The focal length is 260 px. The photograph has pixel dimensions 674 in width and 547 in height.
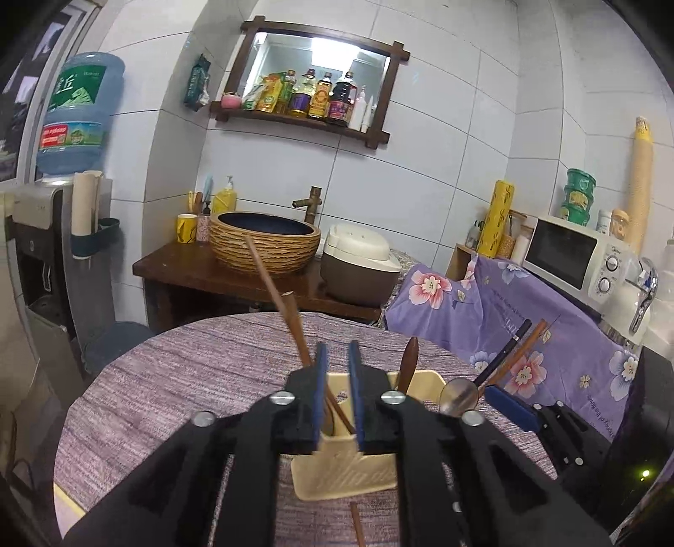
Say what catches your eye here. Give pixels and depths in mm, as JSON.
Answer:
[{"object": "holder", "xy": [346, 472], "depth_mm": 191}]

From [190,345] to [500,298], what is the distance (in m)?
1.003

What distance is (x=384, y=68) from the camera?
851mm

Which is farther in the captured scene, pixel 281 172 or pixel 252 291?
pixel 281 172

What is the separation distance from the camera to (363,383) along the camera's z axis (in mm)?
86

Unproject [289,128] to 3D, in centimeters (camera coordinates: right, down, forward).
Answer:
(-20.3, -65.1, 94.1)

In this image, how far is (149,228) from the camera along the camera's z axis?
689mm

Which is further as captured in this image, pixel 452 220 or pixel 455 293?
pixel 452 220

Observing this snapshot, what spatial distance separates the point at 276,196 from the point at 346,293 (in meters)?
0.591

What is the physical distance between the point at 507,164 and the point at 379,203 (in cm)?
79.2

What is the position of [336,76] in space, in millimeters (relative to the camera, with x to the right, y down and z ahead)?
(-6, -901, 864)

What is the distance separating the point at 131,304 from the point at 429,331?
1034 mm

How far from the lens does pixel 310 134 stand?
962 mm

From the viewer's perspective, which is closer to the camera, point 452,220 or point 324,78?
point 324,78

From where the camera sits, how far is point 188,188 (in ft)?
2.959

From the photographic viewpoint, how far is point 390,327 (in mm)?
752

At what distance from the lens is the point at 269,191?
1035 millimetres

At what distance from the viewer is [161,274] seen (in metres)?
0.639
